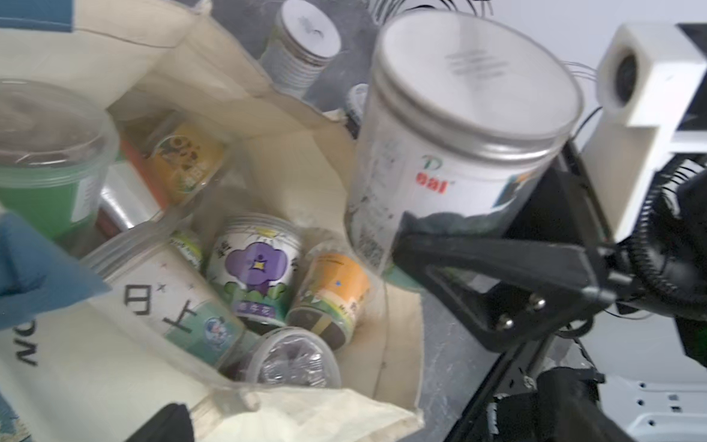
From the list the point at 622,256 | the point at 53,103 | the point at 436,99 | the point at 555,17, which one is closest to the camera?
the point at 436,99

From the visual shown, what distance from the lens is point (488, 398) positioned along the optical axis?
55.0 centimetres

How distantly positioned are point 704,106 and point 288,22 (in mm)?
423

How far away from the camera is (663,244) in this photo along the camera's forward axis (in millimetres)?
215

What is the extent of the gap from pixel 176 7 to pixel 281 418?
20.6 cm

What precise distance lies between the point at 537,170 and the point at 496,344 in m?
0.090

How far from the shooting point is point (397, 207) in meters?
0.172

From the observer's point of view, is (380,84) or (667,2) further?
(667,2)

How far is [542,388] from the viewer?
1.611 feet

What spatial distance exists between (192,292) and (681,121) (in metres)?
0.249

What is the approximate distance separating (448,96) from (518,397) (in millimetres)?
491

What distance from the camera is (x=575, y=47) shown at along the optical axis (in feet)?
1.995

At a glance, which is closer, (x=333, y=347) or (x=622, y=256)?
(x=622, y=256)

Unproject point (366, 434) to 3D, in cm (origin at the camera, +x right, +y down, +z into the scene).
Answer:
(0.8, 11.3, 23.9)

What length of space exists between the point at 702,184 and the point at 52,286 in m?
0.297

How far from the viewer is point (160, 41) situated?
23.5 cm

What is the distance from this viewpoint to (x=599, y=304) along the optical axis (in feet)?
0.546

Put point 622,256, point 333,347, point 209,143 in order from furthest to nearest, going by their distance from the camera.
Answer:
point 209,143 → point 333,347 → point 622,256

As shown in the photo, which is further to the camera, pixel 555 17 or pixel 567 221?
pixel 555 17

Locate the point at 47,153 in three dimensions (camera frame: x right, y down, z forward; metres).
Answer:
(-0.152, -0.032, 0.208)

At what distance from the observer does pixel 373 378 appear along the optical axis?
0.970ft

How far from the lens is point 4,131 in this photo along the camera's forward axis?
204mm

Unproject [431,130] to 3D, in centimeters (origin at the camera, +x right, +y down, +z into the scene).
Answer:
(2.8, -3.0, 14.1)
